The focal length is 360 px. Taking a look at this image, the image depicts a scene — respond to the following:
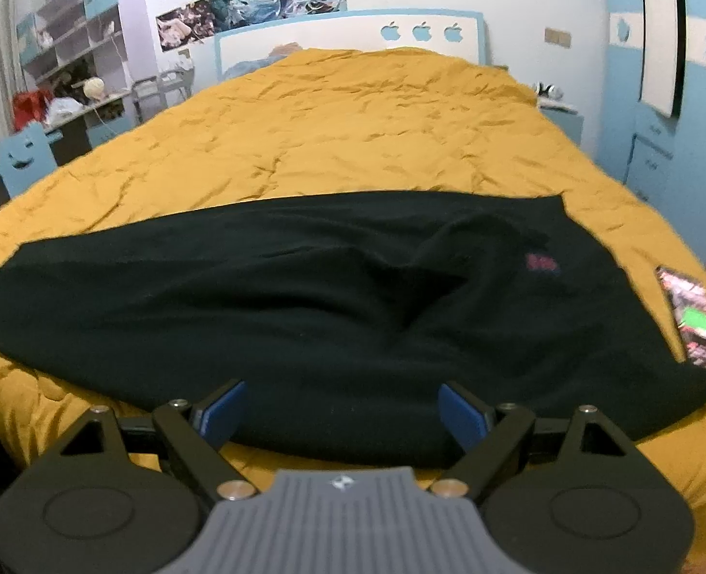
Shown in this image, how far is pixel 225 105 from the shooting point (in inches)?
49.73

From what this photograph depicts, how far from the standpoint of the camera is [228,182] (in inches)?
23.67

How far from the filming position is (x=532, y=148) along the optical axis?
645 millimetres

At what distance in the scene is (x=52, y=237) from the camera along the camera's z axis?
49.6 cm

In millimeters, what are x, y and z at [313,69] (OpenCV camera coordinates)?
(-176, -1006, 1462)

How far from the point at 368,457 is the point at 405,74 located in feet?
5.09

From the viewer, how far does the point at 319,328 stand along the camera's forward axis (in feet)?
0.85

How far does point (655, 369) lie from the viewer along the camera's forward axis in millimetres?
180

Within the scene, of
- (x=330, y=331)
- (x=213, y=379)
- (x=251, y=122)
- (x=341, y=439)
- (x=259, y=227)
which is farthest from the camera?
(x=251, y=122)

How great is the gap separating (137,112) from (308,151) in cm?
190.7

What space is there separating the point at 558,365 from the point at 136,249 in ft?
1.59

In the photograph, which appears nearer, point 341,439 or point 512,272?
point 341,439

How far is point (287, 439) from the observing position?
0.18 metres

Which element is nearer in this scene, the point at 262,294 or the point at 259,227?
the point at 262,294

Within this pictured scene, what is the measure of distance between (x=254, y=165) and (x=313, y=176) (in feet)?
0.54

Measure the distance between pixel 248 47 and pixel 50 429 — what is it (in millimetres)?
2377

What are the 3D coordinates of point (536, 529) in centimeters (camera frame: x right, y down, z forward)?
(3.1, 4.0, 4.5)

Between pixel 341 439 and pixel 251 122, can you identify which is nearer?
pixel 341 439

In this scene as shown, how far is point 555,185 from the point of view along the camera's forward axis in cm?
49.5

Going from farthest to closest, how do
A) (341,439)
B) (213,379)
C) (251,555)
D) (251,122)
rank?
(251,122), (213,379), (341,439), (251,555)

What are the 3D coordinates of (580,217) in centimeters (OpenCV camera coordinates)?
(30.0, -9.3, 40.5)

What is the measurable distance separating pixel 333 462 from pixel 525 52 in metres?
2.33

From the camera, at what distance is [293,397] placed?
0.20 metres
